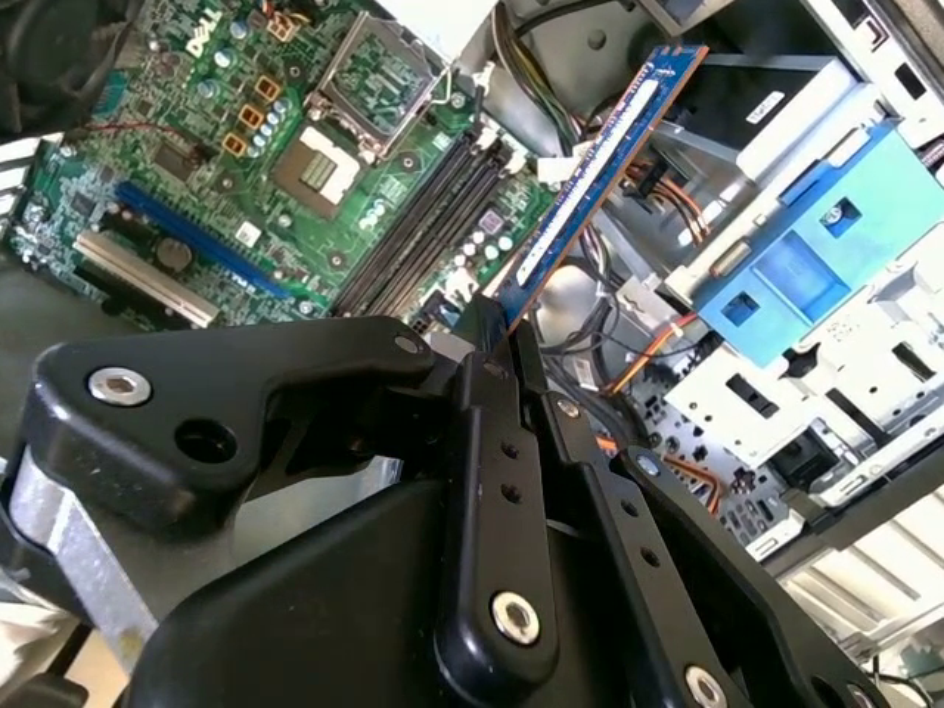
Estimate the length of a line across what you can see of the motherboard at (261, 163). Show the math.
Actual span ~ 28.2 cm
Edges: (37, 163), (529, 165)
Span in the image = sqrt((529 - 37)**2 + (165 - 163)**2) = 492 px
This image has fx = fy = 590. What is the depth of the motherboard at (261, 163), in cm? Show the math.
Distance from the camera = focal length * actual span / span in the image = 590 * 28.2 / 492 = 33.8 cm
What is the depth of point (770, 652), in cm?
7.9
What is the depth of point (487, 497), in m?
0.079
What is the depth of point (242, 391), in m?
0.080
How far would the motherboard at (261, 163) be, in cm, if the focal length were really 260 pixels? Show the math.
Distance from the camera = focal length * actual span / span in the image = 260 * 28.2 / 492 = 14.9 cm
